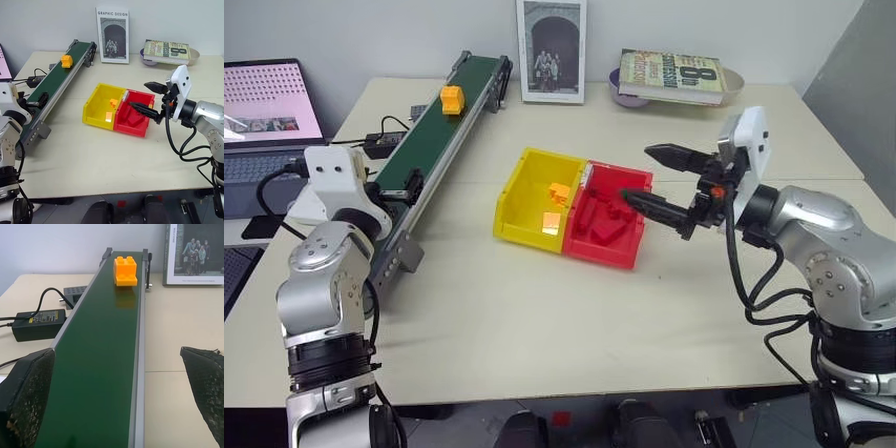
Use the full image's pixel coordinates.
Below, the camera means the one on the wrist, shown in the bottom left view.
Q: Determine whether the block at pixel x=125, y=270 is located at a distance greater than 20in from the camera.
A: No.
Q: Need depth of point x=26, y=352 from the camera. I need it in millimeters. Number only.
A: 324
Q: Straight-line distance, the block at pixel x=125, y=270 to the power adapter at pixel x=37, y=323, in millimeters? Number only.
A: 184
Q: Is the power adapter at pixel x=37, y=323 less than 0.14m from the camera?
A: No.
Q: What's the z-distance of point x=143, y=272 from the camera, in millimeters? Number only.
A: 405
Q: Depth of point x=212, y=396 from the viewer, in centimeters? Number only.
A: 7.5
